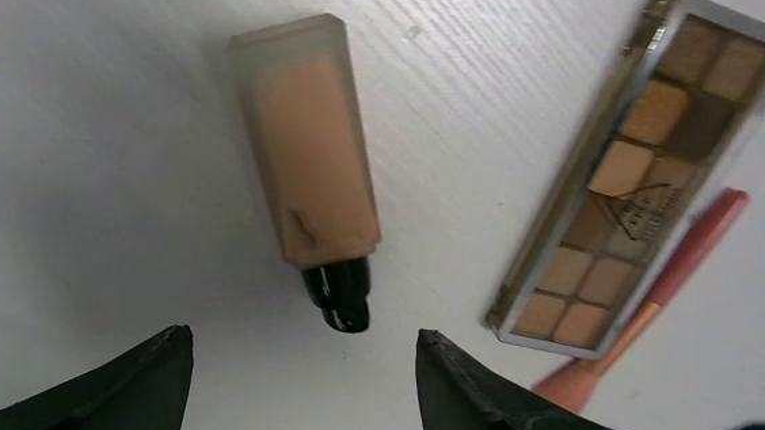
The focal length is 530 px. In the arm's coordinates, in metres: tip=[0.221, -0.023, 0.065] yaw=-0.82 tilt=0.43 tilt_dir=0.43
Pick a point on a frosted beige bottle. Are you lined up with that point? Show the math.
Frosted beige bottle: pixel (293, 67)
Where the gripper would land: (286, 256)
Error right in the image ≈ 0.002 m
Error up in the image ≈ 0.068 m
Image right, in the arm's axes = (cos(yaw), sin(yaw)) = (cos(-0.82), sin(-0.82)) = (0.682, -0.731)
Image up, in the arm's axes = (-sin(yaw), cos(yaw)) = (0.731, 0.682)
Move = error right × image right + error up × image up = 0.002 × (0.682, -0.731) + 0.068 × (0.731, 0.682) = (0.051, 0.045) m
Goal = tip + move = (0.221, -0.023) + (0.051, 0.045) = (0.272, 0.022) m
Length of the move = √(0.051² + 0.045²) = 0.068 m
Lined up (within 0.02 m)? 0.068 ≥ 0.02, so no
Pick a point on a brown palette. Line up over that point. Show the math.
Brown palette: pixel (678, 117)
Where the gripper would land: (286, 256)
Error right in the image ≈ 0.134 m
Error up in the image ≈ 0.049 m
Image right, in the arm's axes = (cos(yaw), sin(yaw)) = (cos(-0.82), sin(-0.82)) = (0.682, -0.731)
Image up, in the arm's axes = (-sin(yaw), cos(yaw)) = (0.731, 0.682)
Move = error right × image right + error up × image up = 0.134 × (0.682, -0.731) + 0.049 × (0.731, 0.682) = (0.127, -0.065) m
Goal = tip + move = (0.221, -0.023) + (0.127, -0.065) = (0.348, -0.088) m
Length of the move = √(0.127² + (-0.065)²) = 0.143 m
Lined up before moving (within 0.02 m)? 0.143 ≥ 0.02, so no
